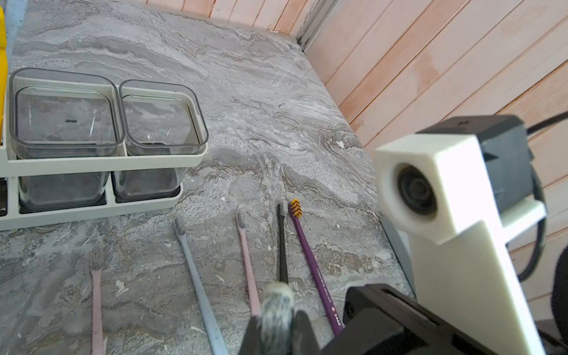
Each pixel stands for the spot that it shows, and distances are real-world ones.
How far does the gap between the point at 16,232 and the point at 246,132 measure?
12.10 inches

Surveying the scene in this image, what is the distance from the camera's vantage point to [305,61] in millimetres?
734

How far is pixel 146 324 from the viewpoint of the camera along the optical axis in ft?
0.988

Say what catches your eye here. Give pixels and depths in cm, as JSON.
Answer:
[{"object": "pale blue toothbrush", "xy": [15, 8], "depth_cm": 17.6}]

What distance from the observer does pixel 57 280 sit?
0.921 ft

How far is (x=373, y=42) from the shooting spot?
0.692 metres

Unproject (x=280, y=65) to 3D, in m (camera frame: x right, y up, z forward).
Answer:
(-0.009, 0.229, 0.665)

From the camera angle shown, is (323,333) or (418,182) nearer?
(418,182)

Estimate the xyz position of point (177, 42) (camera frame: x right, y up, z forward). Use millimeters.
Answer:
(-186, 221, 524)

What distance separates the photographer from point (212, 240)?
37.8cm

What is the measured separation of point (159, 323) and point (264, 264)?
13.5cm

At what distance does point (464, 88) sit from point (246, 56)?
424mm

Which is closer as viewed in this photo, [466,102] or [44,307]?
[44,307]

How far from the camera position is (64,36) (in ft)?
1.340

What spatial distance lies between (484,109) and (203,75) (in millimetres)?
507

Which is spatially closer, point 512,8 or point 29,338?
point 29,338

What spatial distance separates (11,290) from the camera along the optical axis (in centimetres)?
26.1

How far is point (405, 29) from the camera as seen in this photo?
639 millimetres
